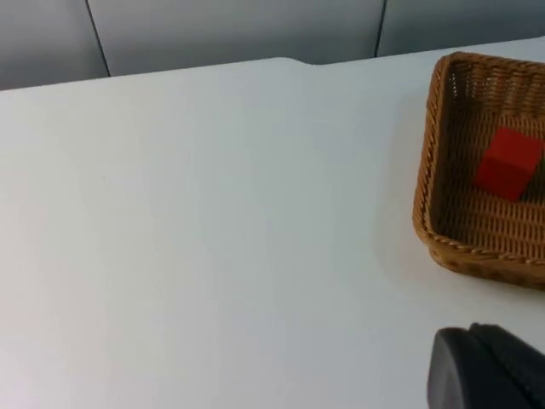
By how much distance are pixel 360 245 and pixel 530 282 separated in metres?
0.161

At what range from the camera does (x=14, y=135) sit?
64.3 cm

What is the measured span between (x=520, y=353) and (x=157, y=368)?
0.406 metres

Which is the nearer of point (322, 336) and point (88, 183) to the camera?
point (322, 336)

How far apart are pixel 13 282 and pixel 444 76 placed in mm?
512

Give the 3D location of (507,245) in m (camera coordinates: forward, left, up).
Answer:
(0.530, -0.233, -0.032)

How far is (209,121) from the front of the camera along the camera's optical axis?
652 mm

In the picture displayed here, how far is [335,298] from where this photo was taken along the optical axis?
50.2 centimetres

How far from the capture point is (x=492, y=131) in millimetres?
628

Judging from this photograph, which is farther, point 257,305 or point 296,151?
point 296,151

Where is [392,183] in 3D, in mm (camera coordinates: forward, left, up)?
(588, -132, 34)

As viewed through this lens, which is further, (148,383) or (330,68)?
(330,68)

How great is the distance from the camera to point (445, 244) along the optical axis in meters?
0.472

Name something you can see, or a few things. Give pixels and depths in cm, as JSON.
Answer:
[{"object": "cube", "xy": [508, 164], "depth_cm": 53.3}]

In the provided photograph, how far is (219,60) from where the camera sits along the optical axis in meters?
0.783

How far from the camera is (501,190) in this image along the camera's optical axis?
560 mm

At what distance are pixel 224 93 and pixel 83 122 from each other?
0.180m

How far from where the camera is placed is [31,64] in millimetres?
747
